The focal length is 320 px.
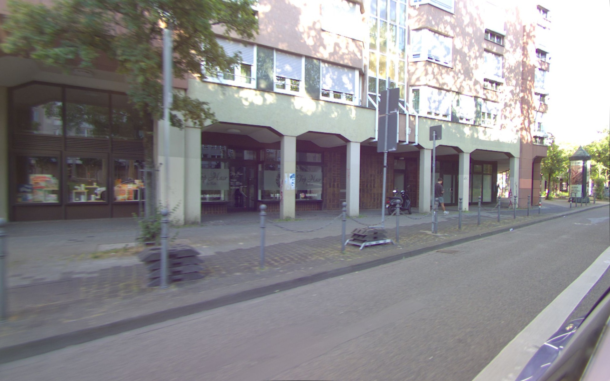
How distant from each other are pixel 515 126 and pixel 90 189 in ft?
74.0

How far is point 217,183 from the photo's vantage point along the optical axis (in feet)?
42.9

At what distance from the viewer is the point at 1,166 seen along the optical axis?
390 inches

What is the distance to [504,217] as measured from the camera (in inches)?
551

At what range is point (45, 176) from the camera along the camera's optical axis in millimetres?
10904

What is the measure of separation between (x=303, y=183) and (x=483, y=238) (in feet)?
26.1

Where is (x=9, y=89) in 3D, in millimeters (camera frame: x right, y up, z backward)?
(-9283, 2988, -10041)

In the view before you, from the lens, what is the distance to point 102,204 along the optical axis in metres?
11.4

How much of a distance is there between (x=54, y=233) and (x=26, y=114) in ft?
38.9

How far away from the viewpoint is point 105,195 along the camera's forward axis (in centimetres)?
1125

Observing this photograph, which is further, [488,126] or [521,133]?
[521,133]

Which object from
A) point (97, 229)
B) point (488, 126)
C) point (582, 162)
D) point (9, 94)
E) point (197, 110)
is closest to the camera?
point (197, 110)

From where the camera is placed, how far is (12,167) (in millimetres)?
10050

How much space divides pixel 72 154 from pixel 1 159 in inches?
72.5

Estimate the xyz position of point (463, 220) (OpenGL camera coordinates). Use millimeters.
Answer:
(6430, -1267, -12492)

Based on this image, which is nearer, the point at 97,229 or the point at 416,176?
the point at 97,229

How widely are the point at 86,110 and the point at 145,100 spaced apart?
12.0 m

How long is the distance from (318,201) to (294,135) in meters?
3.56

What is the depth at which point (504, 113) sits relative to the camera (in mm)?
18687

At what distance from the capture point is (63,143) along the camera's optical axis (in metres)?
10.7

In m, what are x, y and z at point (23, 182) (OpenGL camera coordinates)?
(-10.53, 0.16, -11.99)

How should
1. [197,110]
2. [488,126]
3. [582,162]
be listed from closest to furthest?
[197,110], [488,126], [582,162]
